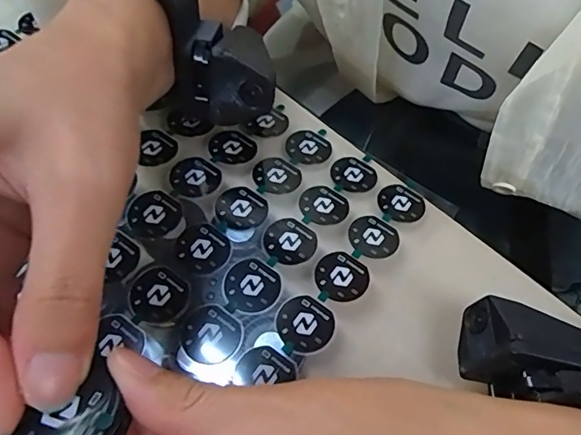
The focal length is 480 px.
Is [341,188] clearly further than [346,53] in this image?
No

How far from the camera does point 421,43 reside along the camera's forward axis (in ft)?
0.830

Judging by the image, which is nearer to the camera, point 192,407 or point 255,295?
point 192,407

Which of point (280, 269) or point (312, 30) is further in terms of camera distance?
point (312, 30)

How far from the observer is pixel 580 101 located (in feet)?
0.613

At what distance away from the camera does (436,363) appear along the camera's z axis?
0.680 ft

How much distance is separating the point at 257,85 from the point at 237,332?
10.8 centimetres

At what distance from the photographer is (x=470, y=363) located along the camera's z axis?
0.175 metres

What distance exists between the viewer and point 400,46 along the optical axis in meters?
0.267

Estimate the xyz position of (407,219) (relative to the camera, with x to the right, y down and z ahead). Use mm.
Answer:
(59, 1, 238)

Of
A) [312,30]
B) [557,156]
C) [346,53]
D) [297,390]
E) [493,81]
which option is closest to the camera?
[297,390]

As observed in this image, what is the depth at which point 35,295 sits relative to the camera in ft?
0.422

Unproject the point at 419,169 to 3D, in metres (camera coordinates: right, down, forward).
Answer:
(0.091, -0.033, 0.335)

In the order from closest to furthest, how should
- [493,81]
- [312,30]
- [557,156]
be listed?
[557,156] → [493,81] → [312,30]

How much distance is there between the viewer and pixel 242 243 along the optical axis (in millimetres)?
224

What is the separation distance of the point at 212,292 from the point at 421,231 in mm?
106

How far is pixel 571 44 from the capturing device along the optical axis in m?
0.170

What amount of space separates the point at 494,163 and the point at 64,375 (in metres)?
0.203

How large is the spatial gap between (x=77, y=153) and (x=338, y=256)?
121mm

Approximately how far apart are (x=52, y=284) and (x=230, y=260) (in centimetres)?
9.7

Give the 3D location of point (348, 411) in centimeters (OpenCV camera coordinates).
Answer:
(1.5, 5.1, 12.2)

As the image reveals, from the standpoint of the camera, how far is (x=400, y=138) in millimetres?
336

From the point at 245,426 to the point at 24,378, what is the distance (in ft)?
0.189
